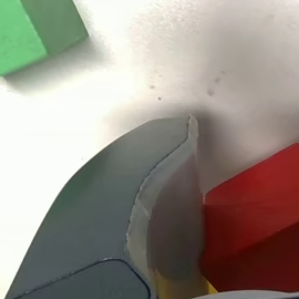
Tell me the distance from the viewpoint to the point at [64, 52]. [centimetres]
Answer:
16.7 centimetres
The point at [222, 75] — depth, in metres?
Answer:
0.160 metres
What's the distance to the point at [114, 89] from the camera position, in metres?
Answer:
0.170 metres
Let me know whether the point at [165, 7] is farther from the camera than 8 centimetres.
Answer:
yep
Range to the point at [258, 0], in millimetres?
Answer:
148 millimetres
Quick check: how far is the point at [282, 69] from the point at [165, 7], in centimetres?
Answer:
4.8 centimetres
